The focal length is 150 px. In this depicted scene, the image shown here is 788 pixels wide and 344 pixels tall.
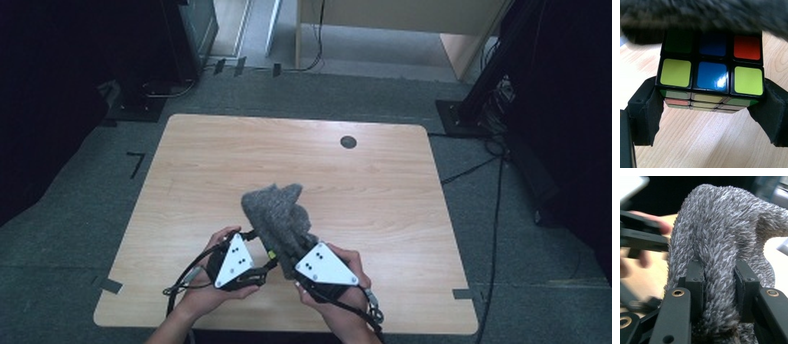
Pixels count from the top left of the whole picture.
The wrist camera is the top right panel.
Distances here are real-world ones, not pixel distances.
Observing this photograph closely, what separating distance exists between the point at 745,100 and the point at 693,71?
1.28 inches

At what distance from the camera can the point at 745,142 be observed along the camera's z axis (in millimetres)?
187

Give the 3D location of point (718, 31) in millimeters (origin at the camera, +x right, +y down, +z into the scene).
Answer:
(8, -31, 91)

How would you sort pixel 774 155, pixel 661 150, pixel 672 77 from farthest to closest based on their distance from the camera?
pixel 661 150
pixel 774 155
pixel 672 77

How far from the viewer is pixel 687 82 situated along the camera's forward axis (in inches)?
3.20

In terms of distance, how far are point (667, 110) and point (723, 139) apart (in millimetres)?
103

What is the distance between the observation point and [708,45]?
0.088 meters

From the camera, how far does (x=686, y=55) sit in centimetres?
8.5

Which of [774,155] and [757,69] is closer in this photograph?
[757,69]

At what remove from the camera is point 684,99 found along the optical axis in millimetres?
95

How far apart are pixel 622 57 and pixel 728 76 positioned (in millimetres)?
425

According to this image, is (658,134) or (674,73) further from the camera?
(658,134)

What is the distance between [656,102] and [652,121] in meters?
0.012

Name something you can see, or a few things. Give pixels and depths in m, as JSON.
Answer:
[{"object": "multicoloured plastic puzzle cube", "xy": [711, 70], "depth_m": 0.084}]

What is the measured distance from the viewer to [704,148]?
0.190 m

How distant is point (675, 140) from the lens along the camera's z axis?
204 millimetres

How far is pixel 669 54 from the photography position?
8.4 cm

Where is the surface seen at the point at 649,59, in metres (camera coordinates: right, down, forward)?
(-0.140, -0.062, 0.380)
